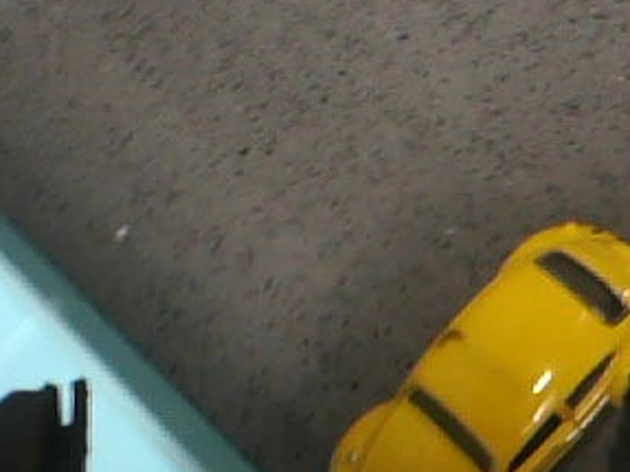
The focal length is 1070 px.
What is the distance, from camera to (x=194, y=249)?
349mm

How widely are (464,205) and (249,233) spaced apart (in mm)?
70

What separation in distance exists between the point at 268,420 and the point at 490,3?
149 millimetres

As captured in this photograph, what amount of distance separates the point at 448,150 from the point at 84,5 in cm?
15.3

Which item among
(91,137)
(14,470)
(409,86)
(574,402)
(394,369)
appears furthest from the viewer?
(91,137)

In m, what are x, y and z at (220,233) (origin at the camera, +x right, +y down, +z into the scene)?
(-0.030, -0.001, 0.348)

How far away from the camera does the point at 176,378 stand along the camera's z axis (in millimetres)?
335

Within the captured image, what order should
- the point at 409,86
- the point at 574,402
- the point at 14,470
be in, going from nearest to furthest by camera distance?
the point at 14,470 → the point at 574,402 → the point at 409,86

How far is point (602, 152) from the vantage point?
0.316 meters

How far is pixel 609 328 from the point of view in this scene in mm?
267

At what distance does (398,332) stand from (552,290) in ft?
0.200

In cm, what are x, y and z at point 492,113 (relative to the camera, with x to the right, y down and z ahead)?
(5.5, -3.8, 33.1)

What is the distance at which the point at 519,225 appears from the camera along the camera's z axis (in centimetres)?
31.8

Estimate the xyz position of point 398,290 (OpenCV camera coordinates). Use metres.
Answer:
(0.025, 0.016, 0.323)

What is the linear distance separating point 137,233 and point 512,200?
12.4 centimetres

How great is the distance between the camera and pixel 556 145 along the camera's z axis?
32.1cm

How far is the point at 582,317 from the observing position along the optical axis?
26.7 centimetres

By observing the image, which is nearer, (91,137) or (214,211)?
(214,211)

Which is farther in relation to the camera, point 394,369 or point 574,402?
point 394,369

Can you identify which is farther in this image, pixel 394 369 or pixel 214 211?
pixel 214 211

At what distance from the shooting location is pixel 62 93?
38.6 cm

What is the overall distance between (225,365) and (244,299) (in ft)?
0.070

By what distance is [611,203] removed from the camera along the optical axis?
311mm
